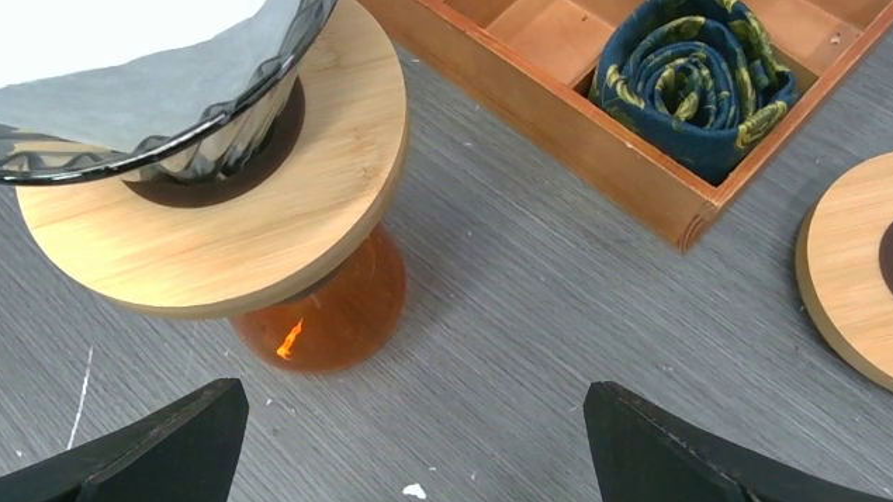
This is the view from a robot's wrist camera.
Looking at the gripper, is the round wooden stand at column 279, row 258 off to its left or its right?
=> left
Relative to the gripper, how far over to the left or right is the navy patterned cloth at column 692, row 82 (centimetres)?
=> right: 13.2 centimetres
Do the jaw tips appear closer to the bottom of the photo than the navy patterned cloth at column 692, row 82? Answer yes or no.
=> yes
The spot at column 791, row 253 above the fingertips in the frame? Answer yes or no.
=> yes
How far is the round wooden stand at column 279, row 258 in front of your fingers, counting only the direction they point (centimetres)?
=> 3.7 centimetres
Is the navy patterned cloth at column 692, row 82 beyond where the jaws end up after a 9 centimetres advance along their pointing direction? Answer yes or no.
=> yes
